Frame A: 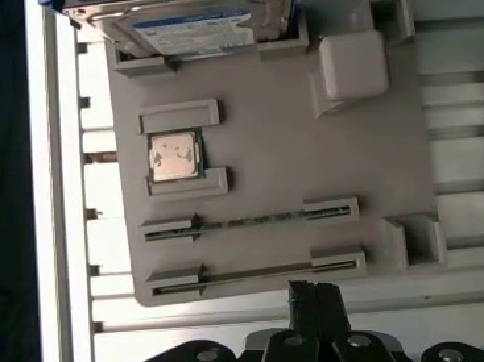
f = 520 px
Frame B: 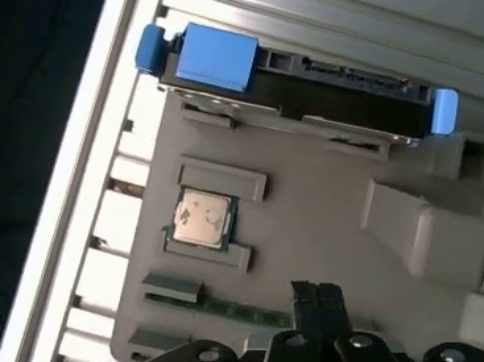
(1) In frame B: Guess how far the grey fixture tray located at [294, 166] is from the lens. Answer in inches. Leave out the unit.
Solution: 13.2
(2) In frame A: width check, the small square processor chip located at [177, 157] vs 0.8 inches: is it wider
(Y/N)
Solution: Y
